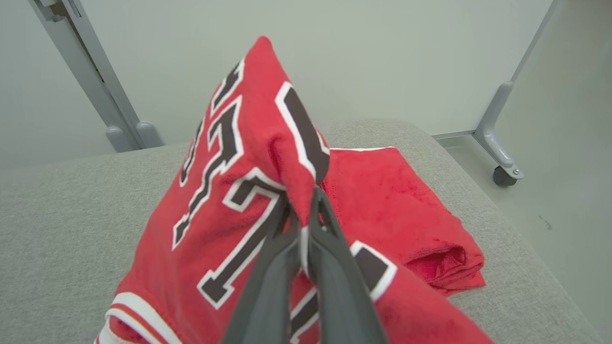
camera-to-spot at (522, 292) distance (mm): 238
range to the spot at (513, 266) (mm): 254
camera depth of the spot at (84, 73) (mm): 516
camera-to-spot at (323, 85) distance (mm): 650
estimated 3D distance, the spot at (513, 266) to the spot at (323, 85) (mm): 515
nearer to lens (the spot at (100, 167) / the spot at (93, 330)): spot at (93, 330)
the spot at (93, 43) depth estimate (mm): 484
